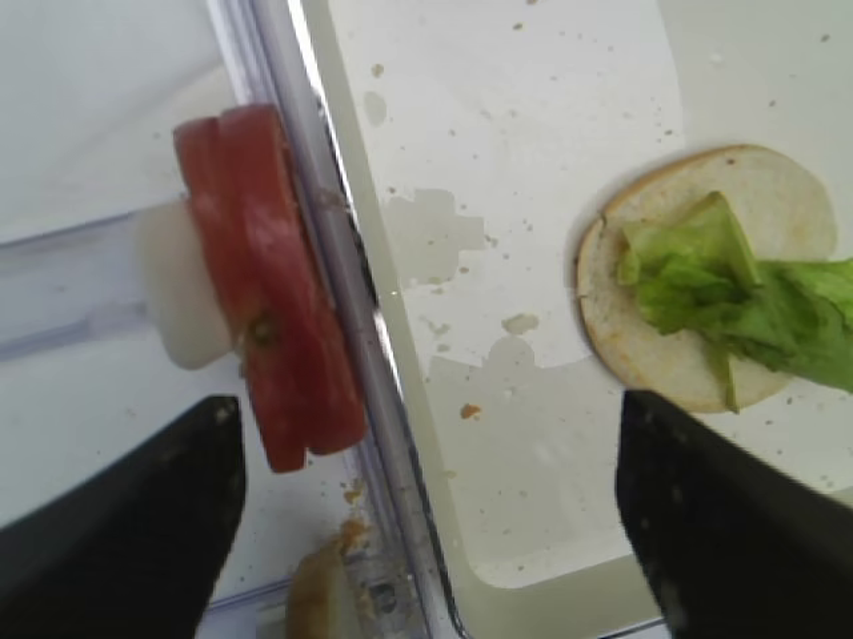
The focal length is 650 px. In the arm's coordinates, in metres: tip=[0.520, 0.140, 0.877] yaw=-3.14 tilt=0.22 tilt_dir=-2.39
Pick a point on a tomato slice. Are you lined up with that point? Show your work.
Tomato slice: pixel (327, 409)
Where the gripper would land: (381, 310)
Offset right in the picture ≈ -0.019 m
Offset up in the picture ≈ -0.010 m
Picture right, in the arm's axes = (cos(yaw), sin(yaw)) = (cos(-3.14), sin(-3.14)) = (-1.000, -0.002)
Picture up, in the arm's axes = (-sin(yaw), cos(yaw)) = (0.002, -1.000)
Move = offset right * picture right + offset up * picture up = -0.019 * (-1.000, -0.002) + (-0.010) * (0.002, -1.000) = (0.019, 0.010) m
New position = tip + move = (0.520, 0.140) + (0.019, 0.010) = (0.539, 0.150) m
Distance to move = sqrt(0.019^2 + 0.010^2) = 0.021 m
Lined up (within 0.02 m)? 0.021 >= 0.02, so no
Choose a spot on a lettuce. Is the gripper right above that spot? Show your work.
Lettuce: pixel (777, 313)
Where the gripper would land: (381, 310)
Offset right in the picture ≈ 0.107 m
Offset up in the picture ≈ 0.006 m
Picture right, in the arm's axes = (cos(yaw), sin(yaw)) = (cos(-3.14), sin(-3.14)) = (-1.000, -0.002)
Picture up, in the arm's axes = (-sin(yaw), cos(yaw)) = (0.002, -1.000)
Move = offset right * picture right + offset up * picture up = 0.107 * (-1.000, -0.002) + 0.006 * (0.002, -1.000) = (-0.107, -0.006) m
New position = tip + move = (0.520, 0.140) + (-0.107, -0.006) = (0.413, 0.134) m
Distance to move = sqrt((-0.107)^2 + (-0.006)^2) = 0.107 m
Lined up (within 0.02 m)? 0.107 >= 0.02, so no
